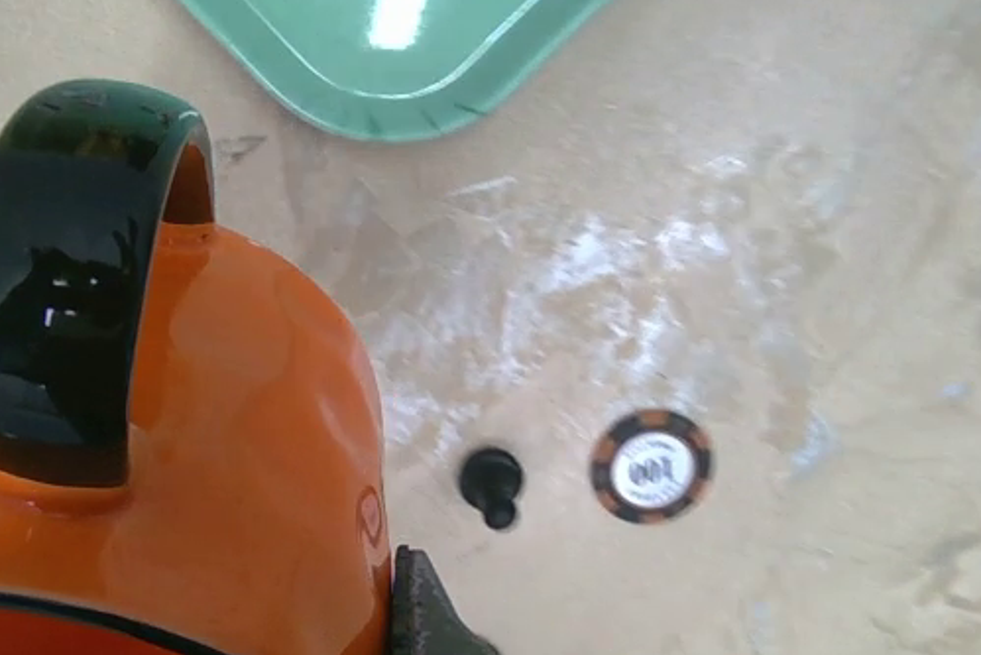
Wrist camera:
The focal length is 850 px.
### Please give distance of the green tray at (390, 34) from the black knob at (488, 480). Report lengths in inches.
About 5.3 inches.

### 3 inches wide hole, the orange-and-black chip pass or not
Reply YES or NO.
YES.

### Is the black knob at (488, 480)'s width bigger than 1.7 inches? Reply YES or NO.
NO.

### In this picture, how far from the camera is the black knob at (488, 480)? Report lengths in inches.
About 10.6 inches.

